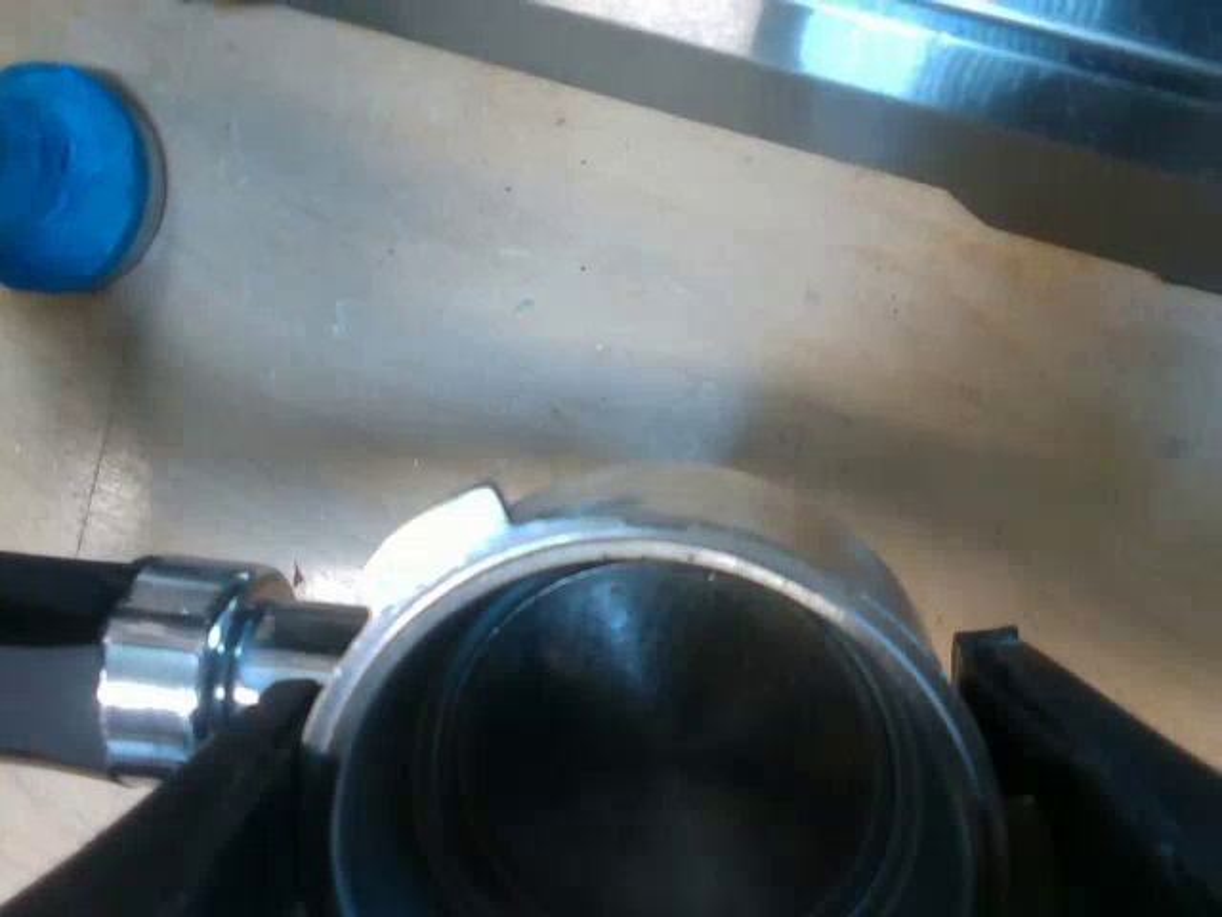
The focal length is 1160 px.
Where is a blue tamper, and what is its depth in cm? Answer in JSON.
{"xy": [71, 174], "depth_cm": 24.9}
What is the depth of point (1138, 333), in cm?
22.9
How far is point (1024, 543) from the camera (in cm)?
23.6
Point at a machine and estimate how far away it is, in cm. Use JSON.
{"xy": [917, 88], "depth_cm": 18.2}
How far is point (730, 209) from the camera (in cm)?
24.2
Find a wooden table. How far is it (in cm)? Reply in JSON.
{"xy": [573, 306], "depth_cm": 25.0}
